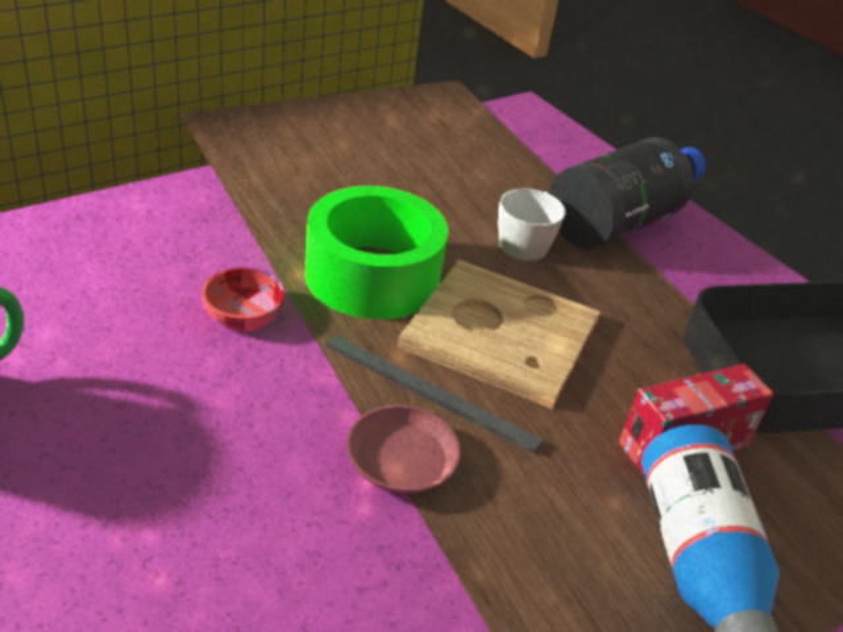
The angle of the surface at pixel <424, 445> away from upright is 90 deg.
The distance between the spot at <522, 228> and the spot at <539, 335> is 10.2cm.
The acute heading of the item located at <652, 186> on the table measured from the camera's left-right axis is 40 deg.
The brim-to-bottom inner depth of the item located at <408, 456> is 1.0cm.
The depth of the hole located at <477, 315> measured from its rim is 0.6cm.
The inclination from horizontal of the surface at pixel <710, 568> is 51 deg.
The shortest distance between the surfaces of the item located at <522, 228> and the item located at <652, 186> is 1.2cm.
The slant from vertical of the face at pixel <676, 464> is 47 deg.
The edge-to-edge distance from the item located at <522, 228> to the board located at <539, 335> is 3.7cm.
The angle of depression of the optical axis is 39 deg.
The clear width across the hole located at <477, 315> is 3.7cm.
